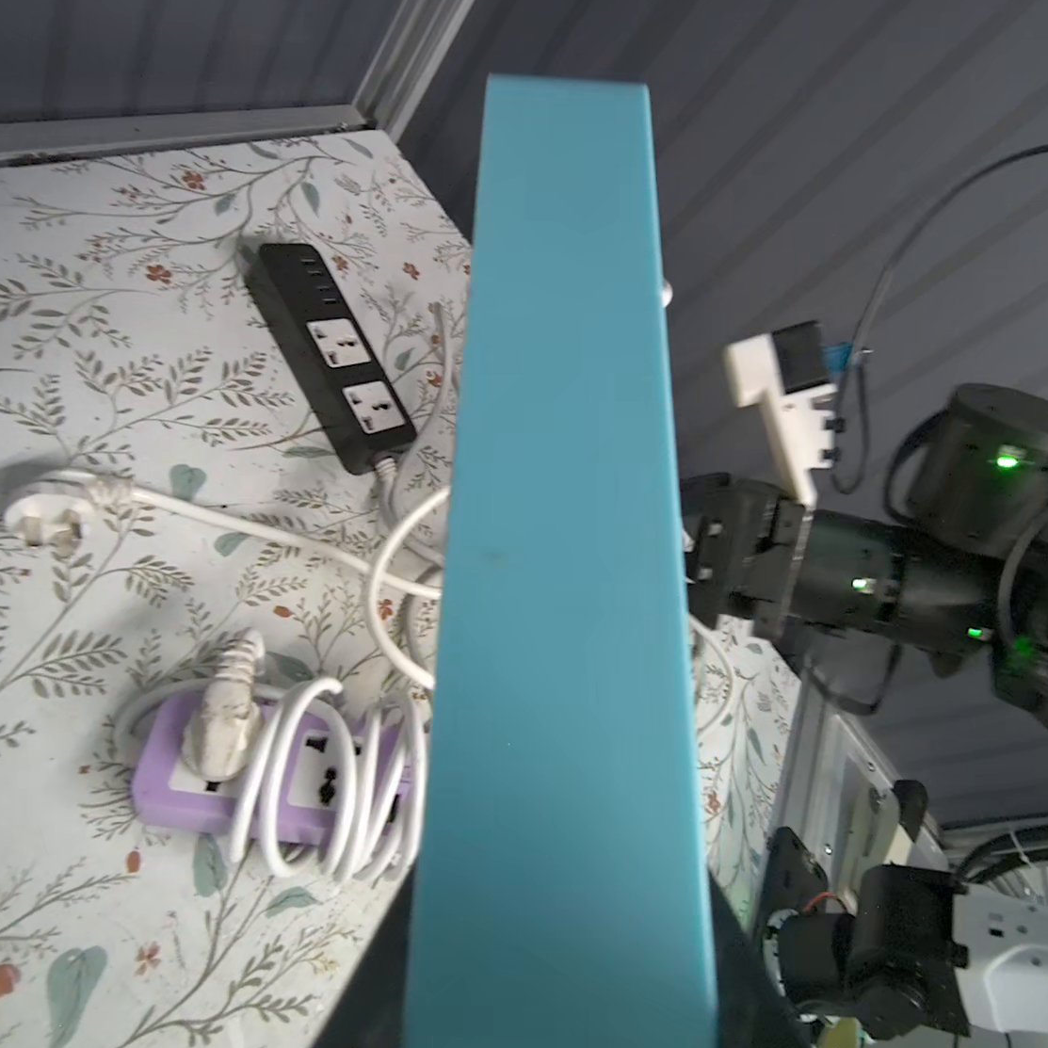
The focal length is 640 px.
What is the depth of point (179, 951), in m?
0.282
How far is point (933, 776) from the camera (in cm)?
73.7
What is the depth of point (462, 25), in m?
0.593
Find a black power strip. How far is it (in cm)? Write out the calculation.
Location: (330, 357)
Endpoints: (270, 243), (384, 457)
Size in pixels = sqrt((384 - 270)^2 + (457 - 243)^2) = 242 px
Real size: about 16.2 cm
Distance = focal length * real size / size in pixels = 640 * 16.2 / 242 = 42.8 cm
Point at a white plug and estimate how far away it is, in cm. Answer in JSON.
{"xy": [48, 513], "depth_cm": 29.8}
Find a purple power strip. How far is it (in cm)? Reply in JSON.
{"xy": [173, 800], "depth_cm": 27.4}
